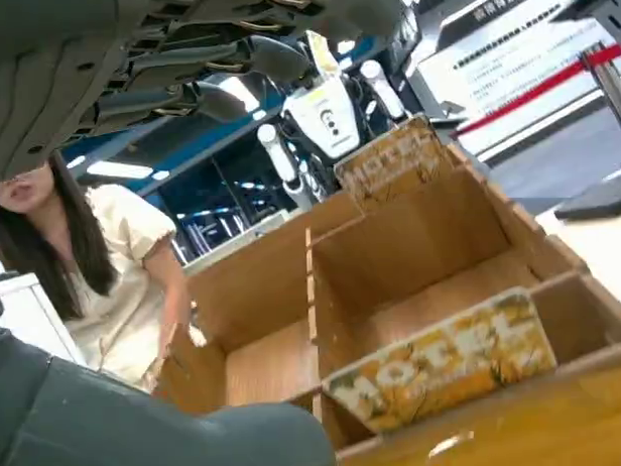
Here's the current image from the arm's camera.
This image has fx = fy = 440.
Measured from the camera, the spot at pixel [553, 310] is 13.7cm away.
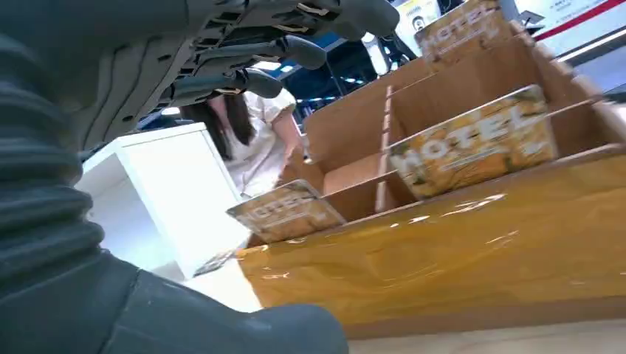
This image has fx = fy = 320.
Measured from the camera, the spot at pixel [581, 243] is 11.7cm away.
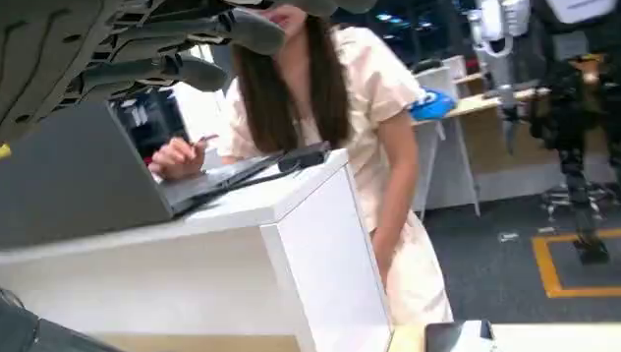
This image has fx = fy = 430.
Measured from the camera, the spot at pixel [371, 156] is 80.2cm away.
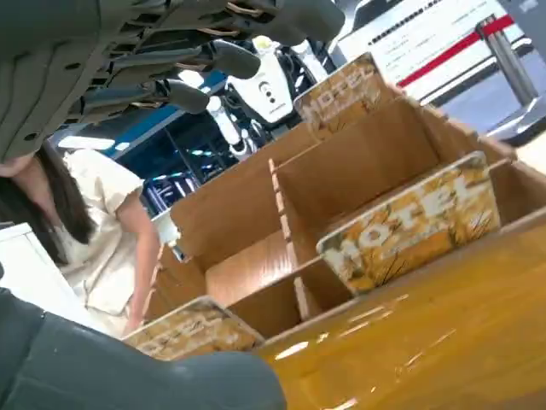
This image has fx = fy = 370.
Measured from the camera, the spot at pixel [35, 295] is 46.4cm away.
